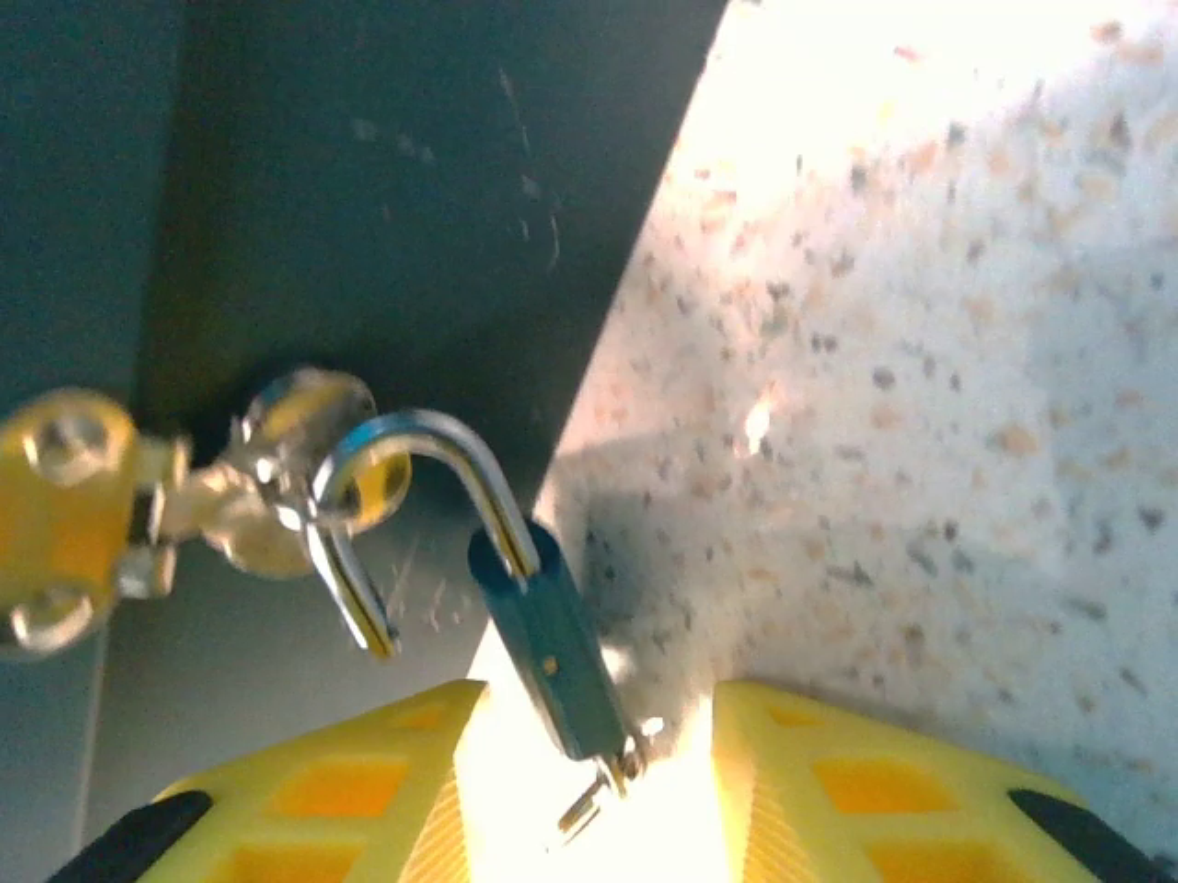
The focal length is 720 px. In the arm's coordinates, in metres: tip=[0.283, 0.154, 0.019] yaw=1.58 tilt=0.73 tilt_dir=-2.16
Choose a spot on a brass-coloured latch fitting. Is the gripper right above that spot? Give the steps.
Brass-coloured latch fitting: pixel (74, 497)
Spot straight below the gripper: (602, 716)
Gap right in the image ~ -0.018 m
Gap up in the image ~ 0.033 m
Image right, in the arm's axes = (cos(yaw), sin(yaw)) = (cos(1.58), sin(1.58)) = (-0.009, 1.000)
Image up, in the arm's axes = (-sin(yaw), cos(yaw)) = (-1.000, -0.009)
Move = gap right * image right + gap up * image up = -0.018 * (-0.009, 1.000) + 0.033 * (-1.000, -0.009) = (-0.033, -0.018) m
Target = tip + move = (0.283, 0.154) + (-0.033, -0.018) = (0.250, 0.136) m
Length of the move = sqrt((-0.033)**2 + (-0.018)**2) = 0.038 m
Lined up (within 0.02 m)? 0.038 >= 0.02, so no
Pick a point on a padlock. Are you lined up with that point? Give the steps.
Padlock: pixel (551, 642)
Spot straight below the gripper: (602, 716)
Gap right in the image ~ -0.002 m
Gap up in the image ~ 0.012 m
Image right, in the arm's axes = (cos(yaw), sin(yaw)) = (cos(1.58), sin(1.58)) = (-0.009, 1.000)
Image up, in the arm's axes = (-sin(yaw), cos(yaw)) = (-1.000, -0.009)
Move = gap right * image right + gap up * image up = -0.002 * (-0.009, 1.000) + 0.012 * (-1.000, -0.009) = (-0.012, -0.002) m
Target = tip + move = (0.283, 0.154) + (-0.012, -0.002) = (0.271, 0.152) m
Length of the move = sqrt((-0.012)**2 + (-0.002)**2) = 0.012 m
Lined up (within 0.02 m)? 0.012 < 0.02, so yes
